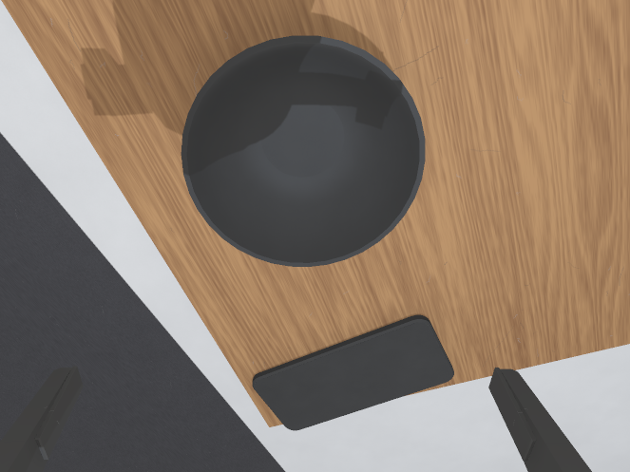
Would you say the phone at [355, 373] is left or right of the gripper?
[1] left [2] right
2
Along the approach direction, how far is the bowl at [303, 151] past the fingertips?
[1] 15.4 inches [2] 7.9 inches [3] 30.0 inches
2
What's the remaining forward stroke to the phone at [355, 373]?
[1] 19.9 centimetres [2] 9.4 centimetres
1
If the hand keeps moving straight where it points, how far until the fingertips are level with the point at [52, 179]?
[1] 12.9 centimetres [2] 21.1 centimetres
2
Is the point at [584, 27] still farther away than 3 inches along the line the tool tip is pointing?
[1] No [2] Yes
2
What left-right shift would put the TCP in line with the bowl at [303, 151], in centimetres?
right by 1.0 centimetres
